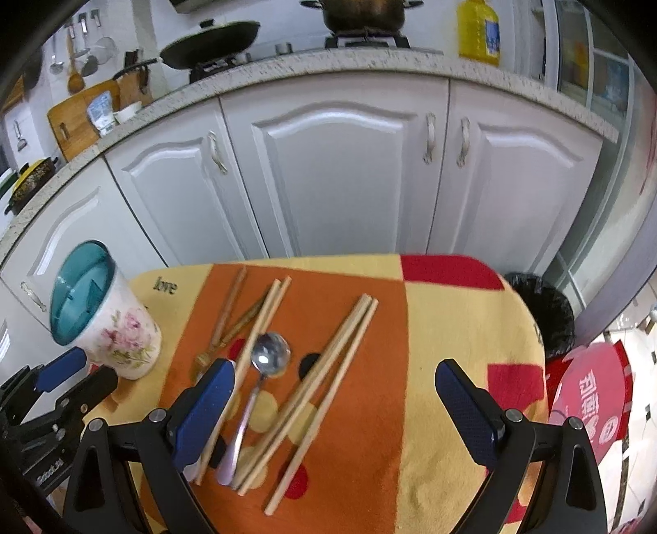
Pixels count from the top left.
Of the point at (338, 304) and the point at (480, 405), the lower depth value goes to the point at (480, 405).
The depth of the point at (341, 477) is 17 centimetres.
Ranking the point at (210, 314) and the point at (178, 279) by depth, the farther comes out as the point at (178, 279).
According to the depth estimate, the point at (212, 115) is 39 centimetres from the camera.
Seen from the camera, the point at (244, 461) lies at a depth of 18 centimetres.
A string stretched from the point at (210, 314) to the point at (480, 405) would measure 30 centimetres.
